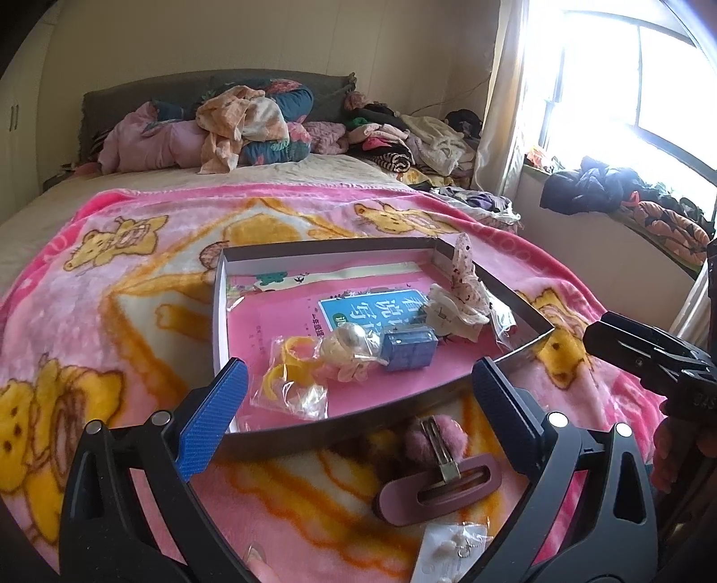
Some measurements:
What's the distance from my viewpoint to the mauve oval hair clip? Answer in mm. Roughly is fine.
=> By my estimate, the mauve oval hair clip is 127 millimeters from the camera.
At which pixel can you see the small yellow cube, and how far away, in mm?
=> No small yellow cube in view, so I can't say.
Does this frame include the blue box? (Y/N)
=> Y.
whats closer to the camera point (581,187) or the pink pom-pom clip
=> In the depth comparison of point (581,187) and the pink pom-pom clip, the closer one is the pink pom-pom clip.
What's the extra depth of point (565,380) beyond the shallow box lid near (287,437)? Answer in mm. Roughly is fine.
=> The camera's distance to point (565,380) is greater than its distance to the shallow box lid near (287,437) by 95 millimeters.
